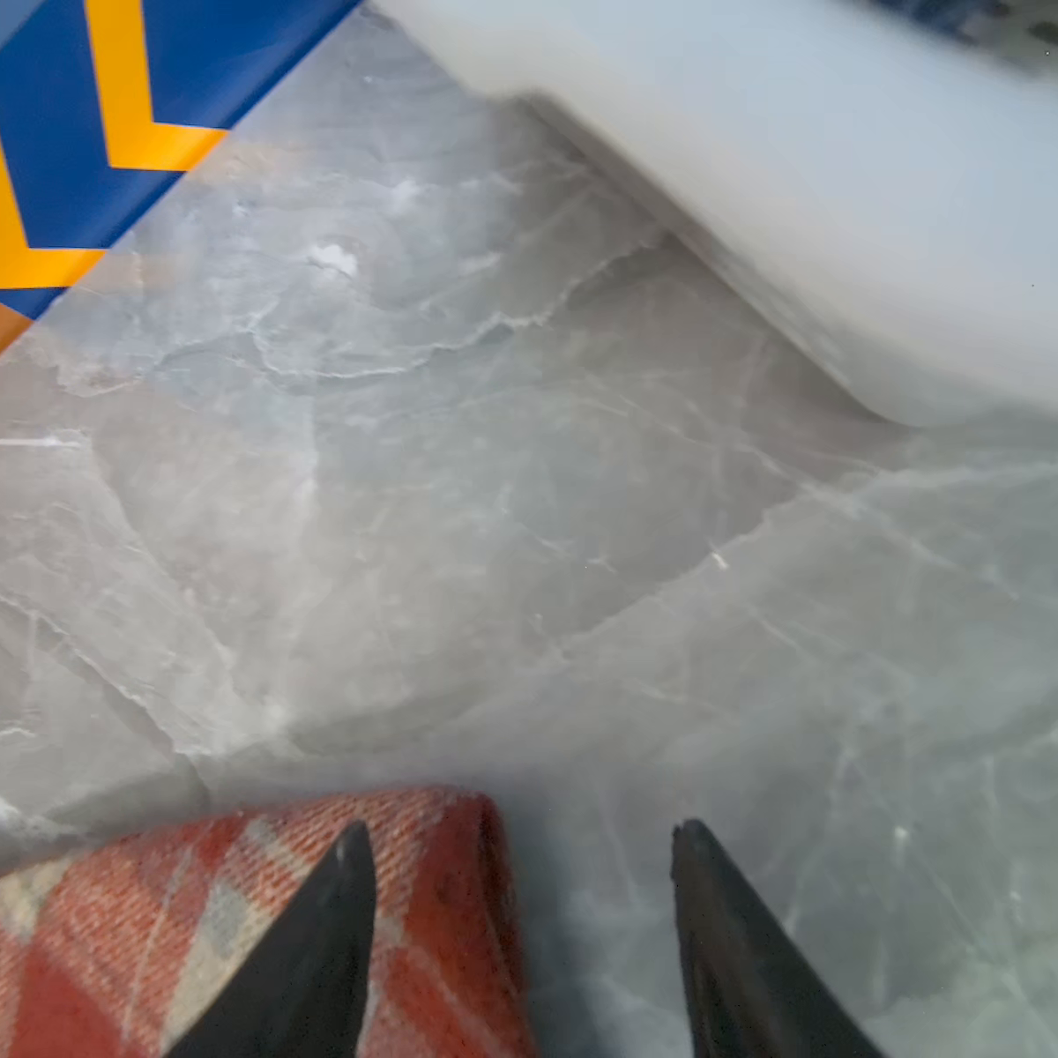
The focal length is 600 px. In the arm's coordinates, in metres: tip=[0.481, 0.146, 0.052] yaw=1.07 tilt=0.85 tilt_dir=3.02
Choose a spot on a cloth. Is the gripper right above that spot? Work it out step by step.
Cloth: pixel (80, 957)
Spot straight below the gripper: (585, 815)
Error right in the picture ≈ -0.130 m
Error up in the picture ≈ -0.035 m
Picture right, in the arm's axes = (cos(yaw), sin(yaw)) = (cos(1.07), sin(1.07)) = (0.480, 0.877)
Picture up, in the arm's axes = (-sin(yaw), cos(yaw)) = (-0.877, 0.480)
Move = error right × picture right + error up × picture up = -0.130 × (0.480, 0.877) + (-0.035) × (-0.877, 0.480) = (-0.032, -0.131) m
New position = tip + move = (0.481, 0.146) + (-0.032, -0.131) = (0.449, 0.015) m
Distance to move = √((-0.032)² + (-0.131)²) = 0.135 m
Lined up (within 0.02 m)? 0.135 ≥ 0.02, so no
